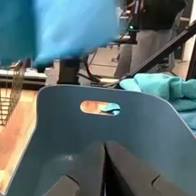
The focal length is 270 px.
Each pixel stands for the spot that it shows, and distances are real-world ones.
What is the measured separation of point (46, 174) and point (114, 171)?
0.33 metres

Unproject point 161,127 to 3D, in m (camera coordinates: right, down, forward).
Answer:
(0.087, 0.041, 0.389)

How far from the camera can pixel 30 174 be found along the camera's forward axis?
13.10 inches

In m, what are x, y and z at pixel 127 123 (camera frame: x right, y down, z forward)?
(0.045, 0.041, 0.436)

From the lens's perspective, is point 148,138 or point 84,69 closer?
point 148,138

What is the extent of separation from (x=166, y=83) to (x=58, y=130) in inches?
11.74

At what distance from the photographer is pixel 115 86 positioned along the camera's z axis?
78.6 cm

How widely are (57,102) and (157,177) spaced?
13.80 inches

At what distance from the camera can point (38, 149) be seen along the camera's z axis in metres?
0.38

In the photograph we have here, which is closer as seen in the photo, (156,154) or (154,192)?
(154,192)

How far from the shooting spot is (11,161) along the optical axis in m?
0.43

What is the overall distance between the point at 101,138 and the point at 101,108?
0.06 metres

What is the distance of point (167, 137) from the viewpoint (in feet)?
1.21

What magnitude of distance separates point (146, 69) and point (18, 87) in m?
0.35

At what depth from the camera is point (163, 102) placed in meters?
0.39

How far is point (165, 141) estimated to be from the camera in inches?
14.76

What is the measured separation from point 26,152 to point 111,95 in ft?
0.54

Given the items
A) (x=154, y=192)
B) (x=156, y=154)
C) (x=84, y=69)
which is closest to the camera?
(x=154, y=192)

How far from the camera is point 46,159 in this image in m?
0.42

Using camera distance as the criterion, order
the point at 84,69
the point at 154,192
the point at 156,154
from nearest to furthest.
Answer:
the point at 154,192
the point at 156,154
the point at 84,69

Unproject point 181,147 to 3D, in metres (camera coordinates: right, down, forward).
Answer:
(0.097, 0.058, 0.324)

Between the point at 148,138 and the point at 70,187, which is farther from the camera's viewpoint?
the point at 148,138

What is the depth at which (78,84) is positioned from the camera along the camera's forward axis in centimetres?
75.6
